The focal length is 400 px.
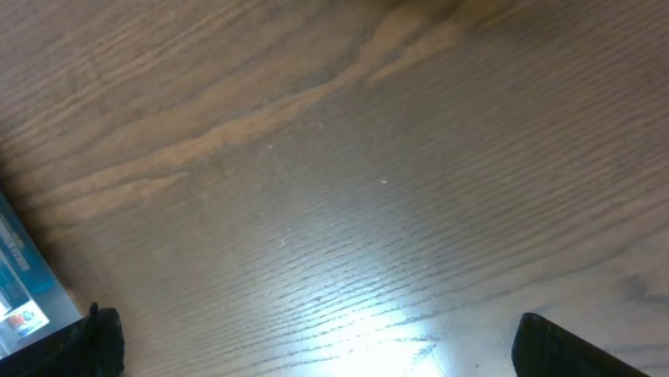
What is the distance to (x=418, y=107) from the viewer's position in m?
0.256

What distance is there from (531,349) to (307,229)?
0.198m

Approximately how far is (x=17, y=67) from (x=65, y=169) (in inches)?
3.19

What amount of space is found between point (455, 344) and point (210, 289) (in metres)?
0.181

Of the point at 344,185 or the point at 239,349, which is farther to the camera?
the point at 239,349

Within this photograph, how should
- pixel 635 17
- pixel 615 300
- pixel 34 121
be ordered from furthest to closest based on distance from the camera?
pixel 34 121, pixel 615 300, pixel 635 17

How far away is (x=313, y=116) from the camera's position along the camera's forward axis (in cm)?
26.4

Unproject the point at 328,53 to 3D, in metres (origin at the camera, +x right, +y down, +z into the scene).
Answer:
(-0.004, -0.087, 0.257)

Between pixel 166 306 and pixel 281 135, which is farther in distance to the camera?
pixel 166 306

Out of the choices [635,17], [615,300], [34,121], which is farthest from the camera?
[34,121]

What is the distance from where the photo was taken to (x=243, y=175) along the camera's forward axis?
276 millimetres

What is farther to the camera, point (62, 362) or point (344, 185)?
point (344, 185)

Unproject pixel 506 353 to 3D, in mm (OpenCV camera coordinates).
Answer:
(118, 113, 274)

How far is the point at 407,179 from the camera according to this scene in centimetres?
26.4

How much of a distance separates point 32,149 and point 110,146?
0.067m

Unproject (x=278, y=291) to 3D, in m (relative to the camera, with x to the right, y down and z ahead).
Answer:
(-0.041, 0.075, 0.286)

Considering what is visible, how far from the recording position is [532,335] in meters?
0.089

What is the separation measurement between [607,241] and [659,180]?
4.6 cm

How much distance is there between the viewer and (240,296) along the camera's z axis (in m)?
0.290

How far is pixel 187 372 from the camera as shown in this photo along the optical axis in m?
0.306

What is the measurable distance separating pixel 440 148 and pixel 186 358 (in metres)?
0.248

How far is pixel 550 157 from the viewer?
252 mm

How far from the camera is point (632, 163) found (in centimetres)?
24.7
